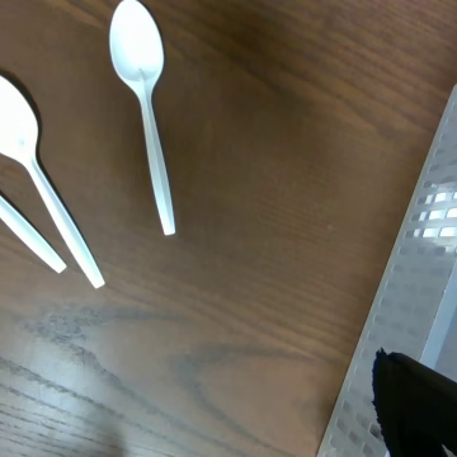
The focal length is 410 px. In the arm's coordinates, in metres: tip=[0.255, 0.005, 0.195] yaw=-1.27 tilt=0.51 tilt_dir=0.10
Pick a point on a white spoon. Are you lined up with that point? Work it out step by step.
White spoon: at (136, 42)
Going straight down, the gripper lands at: (143, 288)
Offset right in the image ≈ -0.008 m
Offset up in the image ≈ 0.176 m
Image right, in the arm's axes = (cos(yaw), sin(yaw)) = (cos(-1.27), sin(-1.27)) = (0.296, -0.955)
Image up, in the arm's axes = (-sin(yaw), cos(yaw)) = (0.955, 0.296)
Move = offset right * image right + offset up * image up = -0.008 * (0.296, -0.955) + 0.176 * (0.955, 0.296) = (0.166, 0.060) m
Target = tip + move = (0.255, 0.005) + (0.166, 0.060) = (0.421, 0.065) m
Distance to move = sqrt(0.166^2 + 0.060^2) = 0.177 m
Lined up (within 0.02 m)? 0.177 >= 0.02, so no
